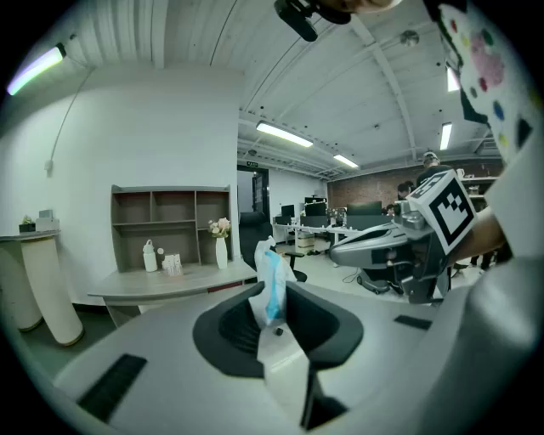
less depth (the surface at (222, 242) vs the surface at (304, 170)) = surface at (222, 242)
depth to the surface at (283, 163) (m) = 4.07
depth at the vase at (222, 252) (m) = 0.80
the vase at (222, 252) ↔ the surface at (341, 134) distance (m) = 3.31
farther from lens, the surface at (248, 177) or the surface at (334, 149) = surface at (248, 177)
